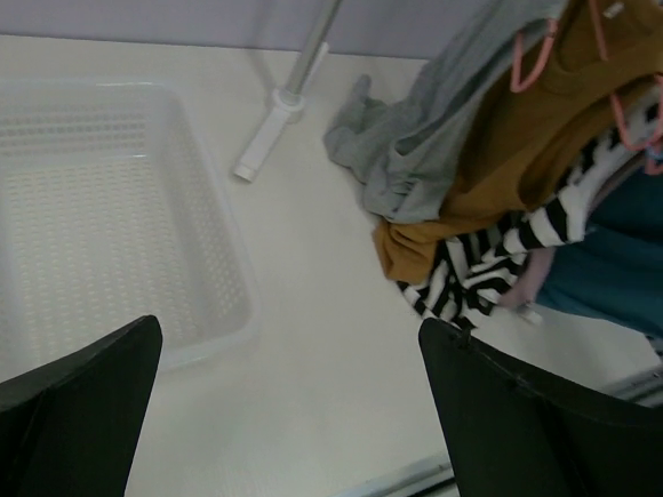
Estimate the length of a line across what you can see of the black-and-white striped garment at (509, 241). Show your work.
Physical size ≈ 29.9 cm
Edges: (420, 315), (624, 147)
Size in pixels = sqrt((624 - 420)^2 + (315 - 147)^2) = 264 px
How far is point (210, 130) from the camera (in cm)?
65.4
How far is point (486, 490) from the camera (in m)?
0.098
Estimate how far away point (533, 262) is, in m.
0.583
